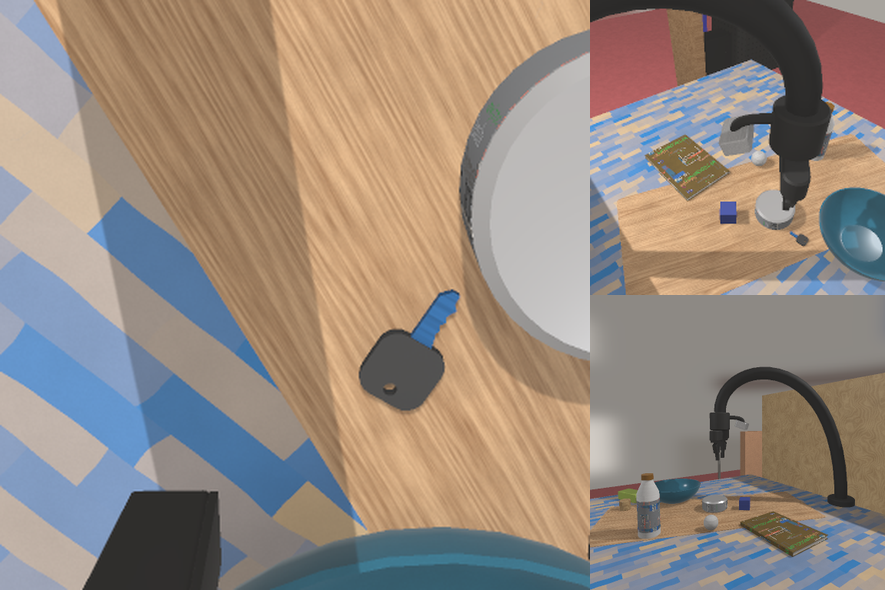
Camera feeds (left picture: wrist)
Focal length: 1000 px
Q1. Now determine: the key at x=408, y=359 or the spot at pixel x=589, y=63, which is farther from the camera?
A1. The key at x=408, y=359, by depth.

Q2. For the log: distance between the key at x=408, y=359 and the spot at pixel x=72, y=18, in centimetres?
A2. The distance is about 13 cm.

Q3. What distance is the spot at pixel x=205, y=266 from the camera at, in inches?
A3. Approximately 11 in.

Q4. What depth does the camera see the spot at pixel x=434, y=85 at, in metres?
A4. Approximately 0.27 m.

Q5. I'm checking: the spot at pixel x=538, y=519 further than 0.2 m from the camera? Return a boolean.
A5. true

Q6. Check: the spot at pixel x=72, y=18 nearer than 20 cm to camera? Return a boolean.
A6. false

